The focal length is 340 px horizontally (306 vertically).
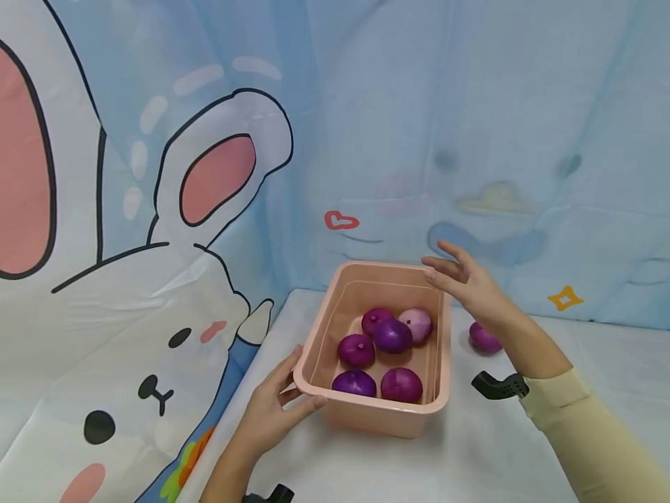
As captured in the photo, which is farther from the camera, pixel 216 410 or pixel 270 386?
pixel 216 410

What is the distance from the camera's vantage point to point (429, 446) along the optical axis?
57.0cm

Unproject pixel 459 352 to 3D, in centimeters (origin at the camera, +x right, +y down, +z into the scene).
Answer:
(26.5, 24.0, 71.5)

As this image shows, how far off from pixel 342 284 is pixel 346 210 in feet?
0.551

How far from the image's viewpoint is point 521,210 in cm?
55.8

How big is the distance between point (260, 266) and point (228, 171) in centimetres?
25.1

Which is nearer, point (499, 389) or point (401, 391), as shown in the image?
point (499, 389)

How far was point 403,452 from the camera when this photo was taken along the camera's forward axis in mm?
563

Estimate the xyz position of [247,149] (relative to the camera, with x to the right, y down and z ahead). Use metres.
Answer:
(-0.144, -0.186, 0.575)

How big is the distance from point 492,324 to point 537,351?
0.058 metres

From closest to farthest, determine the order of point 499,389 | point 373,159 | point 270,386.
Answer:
point 499,389 → point 270,386 → point 373,159

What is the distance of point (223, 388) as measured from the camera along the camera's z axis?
65.6cm

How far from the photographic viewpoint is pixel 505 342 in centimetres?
41.9

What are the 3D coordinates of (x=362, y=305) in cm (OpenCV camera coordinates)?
(6.4, 14.1, 79.7)

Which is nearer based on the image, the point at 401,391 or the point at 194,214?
the point at 194,214

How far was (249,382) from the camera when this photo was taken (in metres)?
0.722

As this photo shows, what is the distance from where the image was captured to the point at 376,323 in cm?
73.4

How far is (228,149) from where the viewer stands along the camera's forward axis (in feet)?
1.783

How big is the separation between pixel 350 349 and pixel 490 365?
29.2 cm

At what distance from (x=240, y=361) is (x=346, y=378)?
0.768 ft

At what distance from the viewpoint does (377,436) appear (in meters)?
0.592

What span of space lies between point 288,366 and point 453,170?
426 mm

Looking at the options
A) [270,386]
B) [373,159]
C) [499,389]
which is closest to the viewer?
[499,389]
